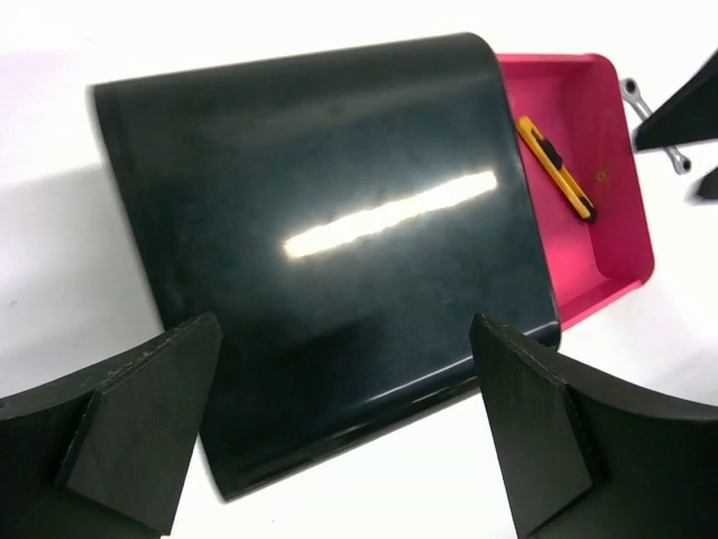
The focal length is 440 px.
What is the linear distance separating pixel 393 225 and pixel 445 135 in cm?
5.2

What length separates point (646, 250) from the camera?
0.31 metres

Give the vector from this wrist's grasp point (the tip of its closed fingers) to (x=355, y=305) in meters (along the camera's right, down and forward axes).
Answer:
(0.003, -0.002, 0.049)

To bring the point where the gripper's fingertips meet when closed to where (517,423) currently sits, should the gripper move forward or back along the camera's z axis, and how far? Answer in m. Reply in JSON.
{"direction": "back", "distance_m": 0.040}

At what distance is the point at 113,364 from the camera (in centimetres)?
10.0

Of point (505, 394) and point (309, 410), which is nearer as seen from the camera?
point (505, 394)

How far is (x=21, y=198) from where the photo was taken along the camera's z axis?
30.9 centimetres

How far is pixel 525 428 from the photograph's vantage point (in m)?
0.10

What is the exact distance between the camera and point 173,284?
17.4cm

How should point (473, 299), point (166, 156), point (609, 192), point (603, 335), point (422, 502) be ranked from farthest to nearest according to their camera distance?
point (603, 335) > point (422, 502) > point (609, 192) > point (473, 299) > point (166, 156)

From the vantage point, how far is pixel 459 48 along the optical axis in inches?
8.64

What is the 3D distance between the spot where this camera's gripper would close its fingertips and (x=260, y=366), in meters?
0.06

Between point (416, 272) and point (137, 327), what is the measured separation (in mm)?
237

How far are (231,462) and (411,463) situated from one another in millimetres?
261

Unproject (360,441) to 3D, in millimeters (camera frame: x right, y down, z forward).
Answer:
(-1, 83, 211)

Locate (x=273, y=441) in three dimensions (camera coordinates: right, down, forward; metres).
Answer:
(-0.039, 0.074, 0.189)

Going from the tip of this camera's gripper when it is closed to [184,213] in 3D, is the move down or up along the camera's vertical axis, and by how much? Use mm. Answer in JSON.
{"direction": "up", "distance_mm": 41}

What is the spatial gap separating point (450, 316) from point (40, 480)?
174 mm

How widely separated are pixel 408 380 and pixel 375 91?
135 millimetres

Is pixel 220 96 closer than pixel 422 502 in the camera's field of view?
Yes

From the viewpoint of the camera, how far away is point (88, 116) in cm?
32.2

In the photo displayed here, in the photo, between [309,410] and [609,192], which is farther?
[609,192]

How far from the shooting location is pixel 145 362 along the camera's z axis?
0.10 m

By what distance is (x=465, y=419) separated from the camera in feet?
1.38

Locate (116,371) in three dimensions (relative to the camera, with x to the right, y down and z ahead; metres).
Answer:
(-0.054, 0.022, 0.095)

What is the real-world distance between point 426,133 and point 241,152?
0.09m

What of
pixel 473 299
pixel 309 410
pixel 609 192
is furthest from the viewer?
pixel 609 192
